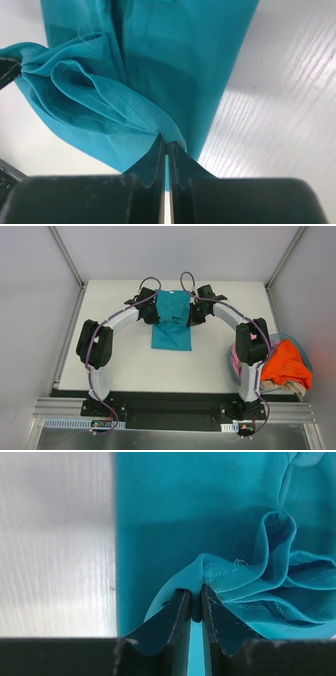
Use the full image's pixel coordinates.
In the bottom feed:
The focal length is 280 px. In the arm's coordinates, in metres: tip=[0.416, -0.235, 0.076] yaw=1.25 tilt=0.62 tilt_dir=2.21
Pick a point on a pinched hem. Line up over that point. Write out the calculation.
Pinched hem: pixel (218, 582)
Going straight down, the gripper lands at: (194, 589)
Error right in the picture ≈ 0.014 m
Error up in the picture ≈ 0.002 m
Picture right, in the arm's axes = (cos(yaw), sin(yaw)) = (cos(1.25), sin(1.25)) = (0.315, 0.949)
Picture up, in the arm's axes = (-sin(yaw), cos(yaw)) = (-0.949, 0.315)
Move = error right × picture right + error up × picture up = 0.014 × (0.315, 0.949) + 0.002 × (-0.949, 0.315) = (0.003, 0.014) m
Target = tip + move = (0.416, -0.235) + (0.003, 0.014) = (0.419, -0.221) m
Length of the move = √(0.003² + 0.014²) = 0.014 m
Lined up before the move (within 0.02 m)? 0.014 < 0.02, so yes
